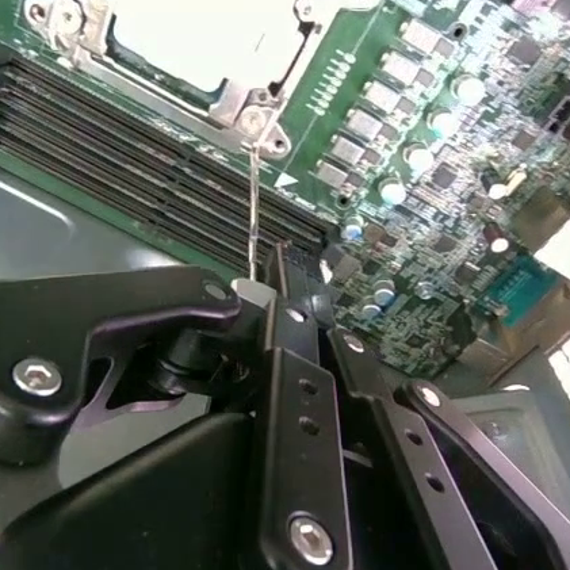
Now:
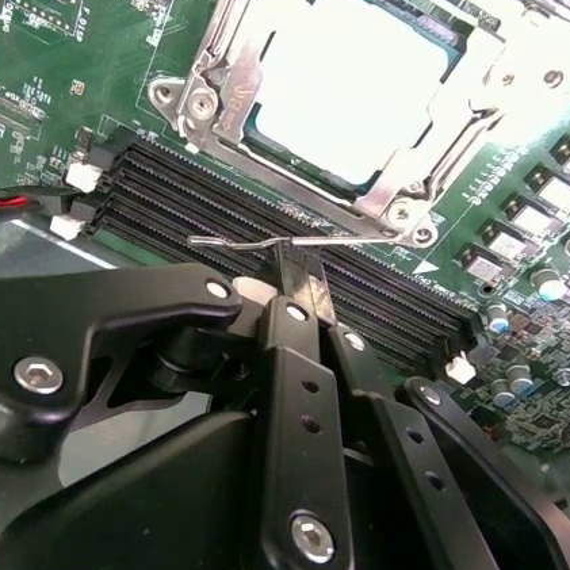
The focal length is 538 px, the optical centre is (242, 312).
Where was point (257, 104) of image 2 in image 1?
[114, 16]
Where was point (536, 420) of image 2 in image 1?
[408, 339]
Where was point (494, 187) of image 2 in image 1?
[334, 97]
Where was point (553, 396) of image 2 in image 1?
[419, 312]
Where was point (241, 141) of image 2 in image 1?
[106, 54]
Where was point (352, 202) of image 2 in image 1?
[207, 111]
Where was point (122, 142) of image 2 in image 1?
[1, 55]
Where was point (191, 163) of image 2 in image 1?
[66, 79]
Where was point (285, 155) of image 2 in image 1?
[143, 65]
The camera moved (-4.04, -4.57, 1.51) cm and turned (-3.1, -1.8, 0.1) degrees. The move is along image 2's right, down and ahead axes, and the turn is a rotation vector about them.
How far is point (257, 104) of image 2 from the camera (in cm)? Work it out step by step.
Same point in image 1: (114, 16)
Lens distortion: small
With the camera's turn undone = (114, 16) rotated by (3.1, 1.8, -0.1) degrees = (127, -21)
Disparity in x = 127 - 257 = -130 px
Pixels from centre = 127 - 242 = -115 px
Depth = (focal length · move right - pixels from centre · move ahead) / disparity = (538 · (-4.04) - (-115) · 1.51) / (-130) = (-2173.52 - (-173.65)) / (-130) = -1999.87 / (-130) = 15.4 cm
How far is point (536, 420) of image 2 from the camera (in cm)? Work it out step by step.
Same point in image 1: (408, 339)
Lens distortion: small
With the camera's turn undone = (408, 339) rotated by (3.1, 1.8, -0.1) degrees = (427, 310)
Disparity in y = 310 - 420 = -110 px
Pixels from centre = 310 - 312 = -2 px
Depth = (focal length · move down - pixels from centre · move ahead) / disparity = (538 · (-4.57) - (-2) · 1.51) / (-110) = (-2458.66 - (-3.02)) / (-110) = -2455.64 / (-110) = 22.3 cm
